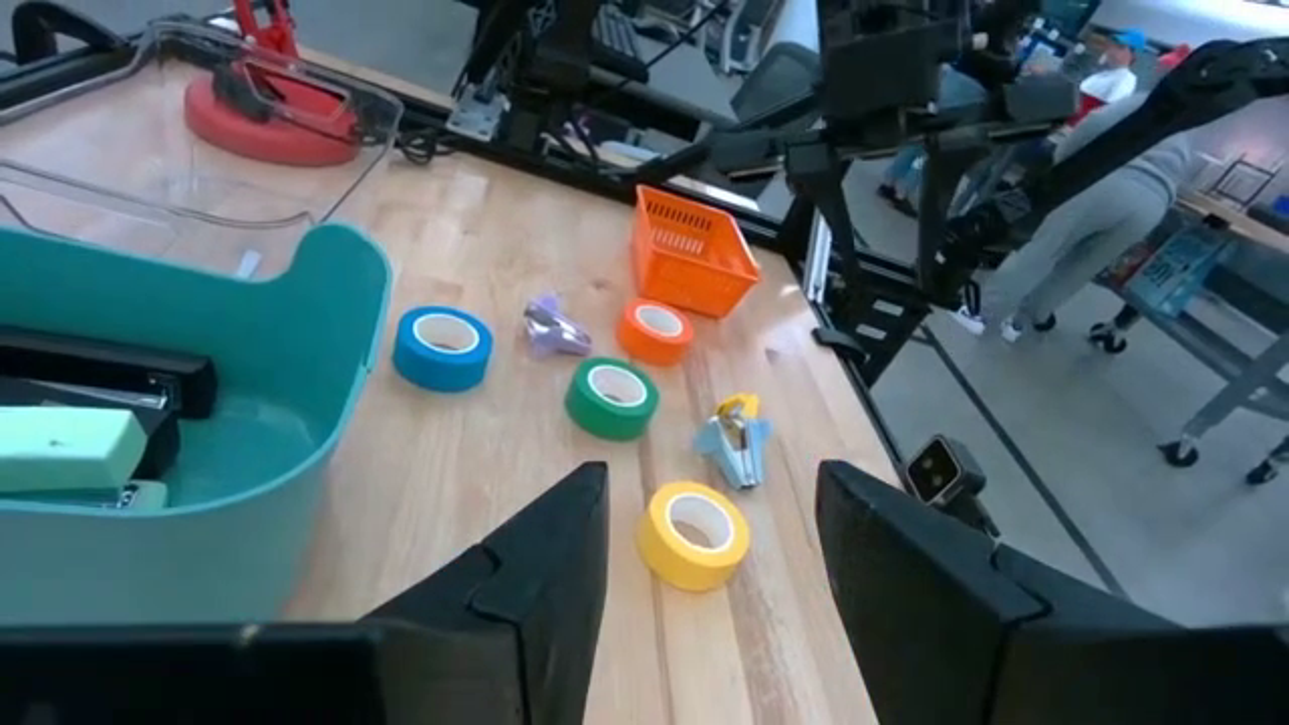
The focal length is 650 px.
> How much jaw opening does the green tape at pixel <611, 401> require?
58 mm.
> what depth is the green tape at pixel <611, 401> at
433 mm.
